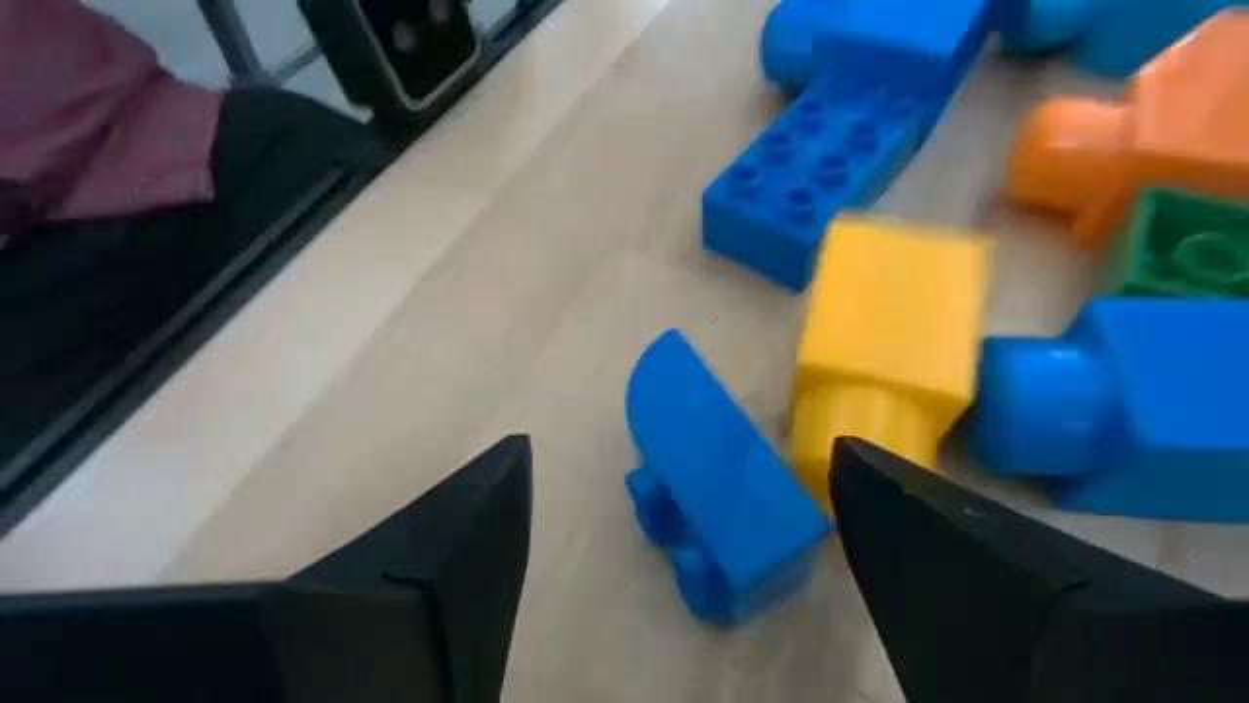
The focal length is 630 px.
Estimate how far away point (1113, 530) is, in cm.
12.3
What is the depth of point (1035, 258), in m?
0.162
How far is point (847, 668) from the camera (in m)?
0.115
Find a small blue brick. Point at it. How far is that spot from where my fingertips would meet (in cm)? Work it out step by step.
Where the fingertips would meet: at (689, 462), depth ≈ 10.9 cm
Small blue brick: at (719, 479), depth ≈ 10.6 cm
Forward = object depth − fingertip depth = 10.6 − 10.9 = -0.3 cm
Right of the fingertips ≈ 0.5 cm
Down from the fingertips ≈ 0.2 cm
Straight-line distance = √(forward² + right² + down²) = √((-0.3)² + 0.5² + 0.2²) = 0.6 cm
